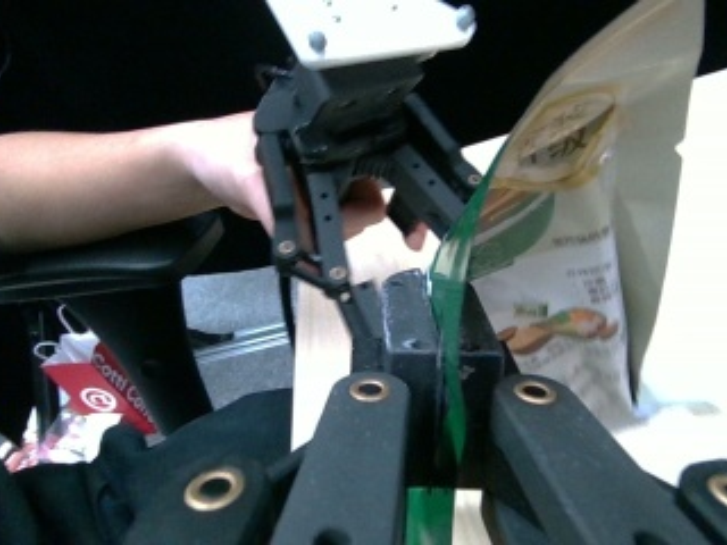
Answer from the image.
In this image, the depth of the point at <410, 362> is roughly 8 centimetres.
The point at <178, 294> is at a depth of 44 centimetres.
From where the picture was taken, the point at <85, 264> is about 36 centimetres away.
Of the point at <687, 48> and the point at <498, 371>, the camera is closer to the point at <498, 371>.
The camera sees the point at <101, 228> at a depth of 37 centimetres.
The point at <98, 189> lies at roughly 34 centimetres from the camera.
